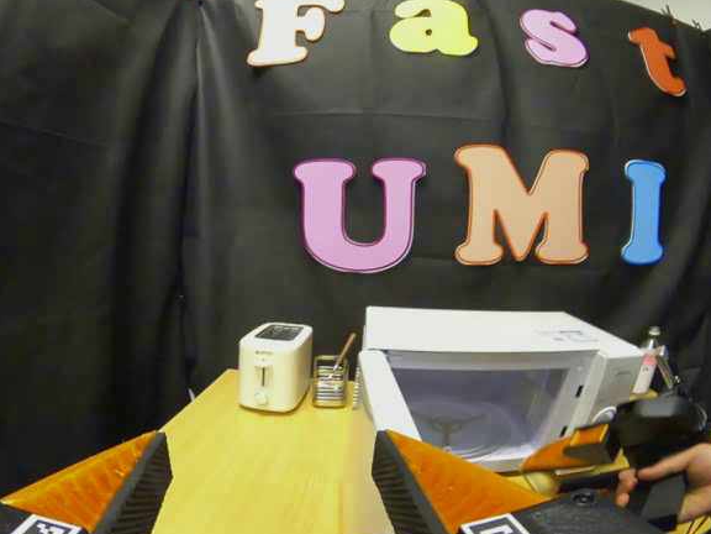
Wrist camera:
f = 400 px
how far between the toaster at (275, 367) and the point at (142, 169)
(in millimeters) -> 567
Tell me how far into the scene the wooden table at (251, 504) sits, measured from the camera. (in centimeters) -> 41
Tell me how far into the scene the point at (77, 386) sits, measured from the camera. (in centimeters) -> 55
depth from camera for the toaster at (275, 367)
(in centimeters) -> 68
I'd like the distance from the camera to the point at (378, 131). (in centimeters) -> 87
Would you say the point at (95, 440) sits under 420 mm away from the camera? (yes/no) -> no
